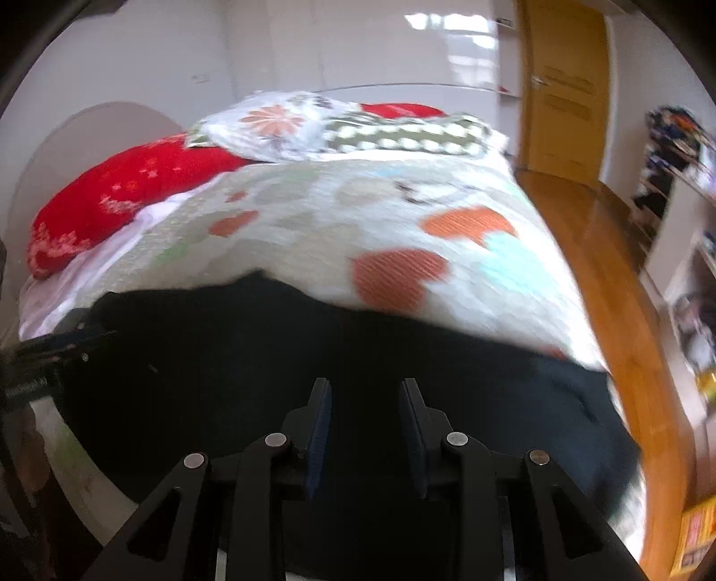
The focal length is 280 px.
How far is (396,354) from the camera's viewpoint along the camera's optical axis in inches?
7.12

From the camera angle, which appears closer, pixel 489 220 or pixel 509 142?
pixel 489 220

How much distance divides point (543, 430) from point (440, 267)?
0.168 metres

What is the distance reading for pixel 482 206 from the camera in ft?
1.063

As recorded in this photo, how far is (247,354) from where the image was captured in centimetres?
18.5

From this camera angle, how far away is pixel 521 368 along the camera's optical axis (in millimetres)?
169

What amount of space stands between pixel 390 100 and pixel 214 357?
215.9 centimetres

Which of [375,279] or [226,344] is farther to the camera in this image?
[375,279]

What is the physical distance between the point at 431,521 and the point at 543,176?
287.4 centimetres

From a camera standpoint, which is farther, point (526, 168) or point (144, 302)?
point (526, 168)

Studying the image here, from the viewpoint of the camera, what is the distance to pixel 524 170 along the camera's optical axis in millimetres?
2034

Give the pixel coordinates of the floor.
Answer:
[627, 286]

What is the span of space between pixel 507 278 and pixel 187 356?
289mm

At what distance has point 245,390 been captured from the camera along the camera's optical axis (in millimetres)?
167

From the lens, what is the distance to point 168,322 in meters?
0.209

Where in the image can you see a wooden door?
(564, 90)

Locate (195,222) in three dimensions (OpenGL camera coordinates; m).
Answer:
(-0.317, 0.183, -0.444)

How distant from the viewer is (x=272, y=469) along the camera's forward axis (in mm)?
66

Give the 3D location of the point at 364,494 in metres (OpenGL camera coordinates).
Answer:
(0.003, -0.093, -0.124)
